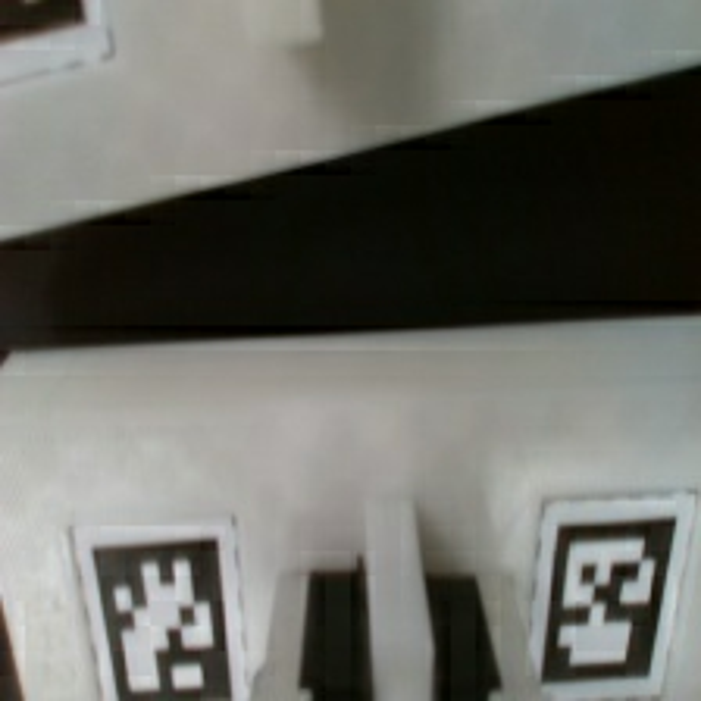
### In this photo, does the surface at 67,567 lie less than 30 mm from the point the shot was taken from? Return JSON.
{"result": false}

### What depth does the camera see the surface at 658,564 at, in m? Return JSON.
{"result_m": 0.073}

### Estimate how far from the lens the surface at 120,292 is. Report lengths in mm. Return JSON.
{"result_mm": 87}

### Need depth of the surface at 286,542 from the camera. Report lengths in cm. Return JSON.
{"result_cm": 7.1}

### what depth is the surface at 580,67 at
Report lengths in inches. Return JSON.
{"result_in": 2.7}

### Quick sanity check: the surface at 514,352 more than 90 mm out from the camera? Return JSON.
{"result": false}

